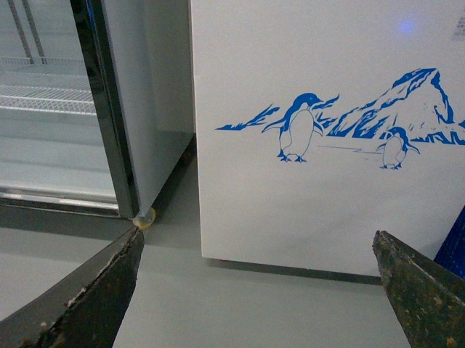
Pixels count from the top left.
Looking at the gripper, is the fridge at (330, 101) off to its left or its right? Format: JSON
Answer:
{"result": "right"}
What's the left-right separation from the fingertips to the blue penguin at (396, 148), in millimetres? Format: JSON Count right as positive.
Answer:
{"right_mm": 254}
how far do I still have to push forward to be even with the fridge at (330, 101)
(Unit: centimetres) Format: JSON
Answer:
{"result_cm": 35.9}
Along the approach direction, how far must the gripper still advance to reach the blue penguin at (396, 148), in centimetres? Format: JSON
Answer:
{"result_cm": 34.4}
